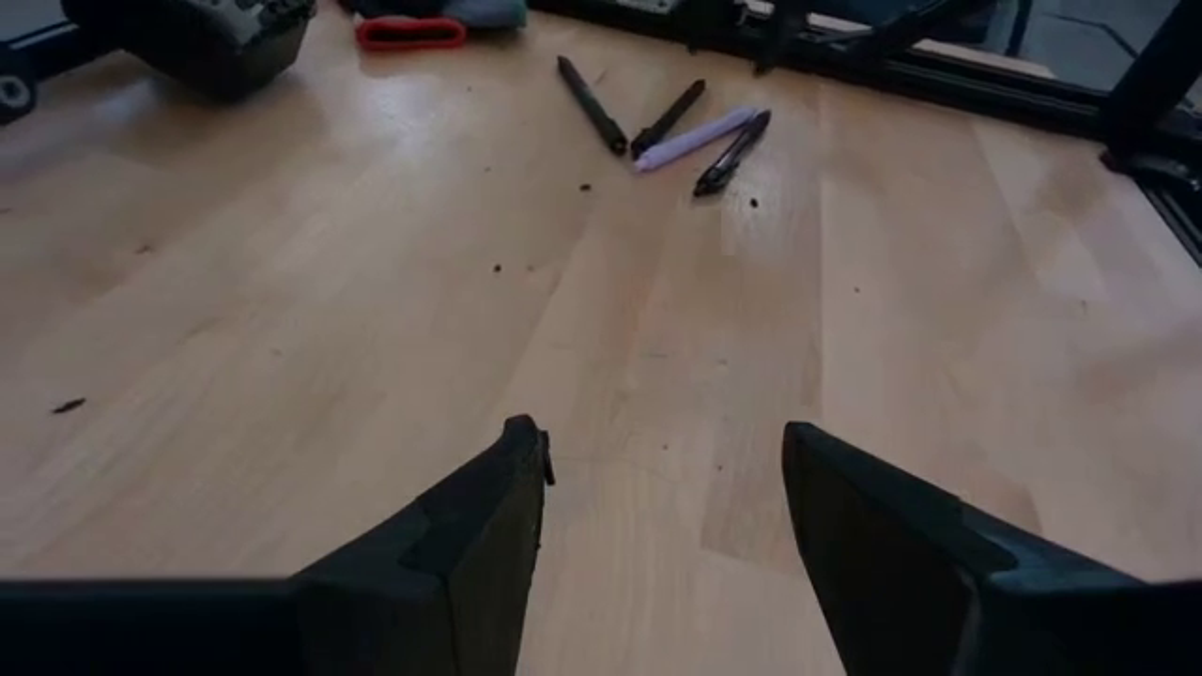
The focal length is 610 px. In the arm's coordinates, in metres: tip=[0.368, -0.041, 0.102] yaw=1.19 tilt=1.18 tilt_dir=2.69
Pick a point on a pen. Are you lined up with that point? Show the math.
Pen: pixel (710, 181)
Going straight down, the gripper lands at: (579, 659)
Error right in the picture ≈ 0.067 m
Error up in the picture ≈ 0.266 m
Picture right, in the arm's axes = (cos(yaw), sin(yaw)) = (cos(1.19), sin(1.19)) = (0.372, 0.928)
Picture up, in the arm's axes = (-sin(yaw), cos(yaw)) = (-0.928, 0.372)
Move = error right × picture right + error up × picture up = 0.067 × (0.372, 0.928) + 0.266 × (-0.928, 0.372) = (-0.222, 0.161) m
Target = tip + move = (0.368, -0.041) + (-0.222, 0.161) = (0.146, 0.120) m
Length of the move = √((-0.222)² + 0.161²) = 0.274 m
Lined up (within 0.02 m)? 0.274 ≥ 0.02, so no
